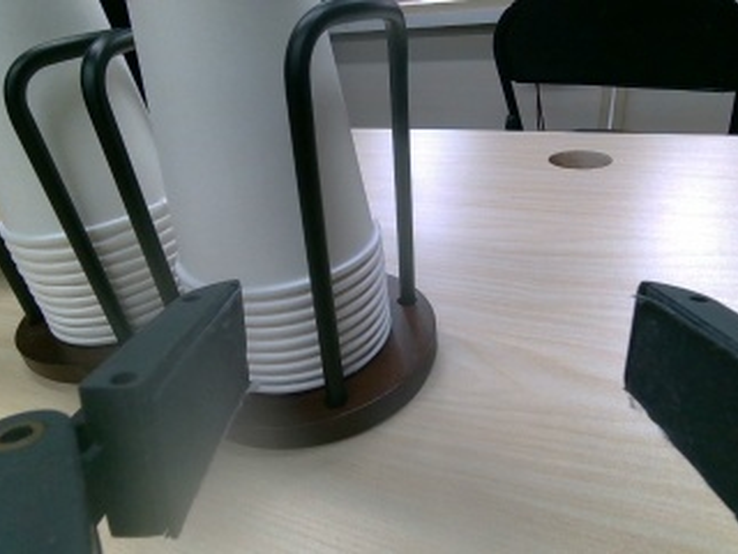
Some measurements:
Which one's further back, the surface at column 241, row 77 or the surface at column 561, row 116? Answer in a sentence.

Of the surface at column 241, row 77 and the surface at column 561, row 116, the camera is farther from the surface at column 561, row 116.

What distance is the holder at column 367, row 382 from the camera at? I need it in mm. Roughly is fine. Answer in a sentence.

The holder at column 367, row 382 lies at roughly 180mm from the camera.

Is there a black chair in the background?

Yes, at the top right.

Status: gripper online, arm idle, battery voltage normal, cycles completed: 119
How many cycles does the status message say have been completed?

119 cycles

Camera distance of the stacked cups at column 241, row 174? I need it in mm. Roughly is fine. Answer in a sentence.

From the lens, the stacked cups at column 241, row 174 are about 145mm away.

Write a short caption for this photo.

Paper cups in holders on a table

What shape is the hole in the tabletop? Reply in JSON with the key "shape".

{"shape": "round"}

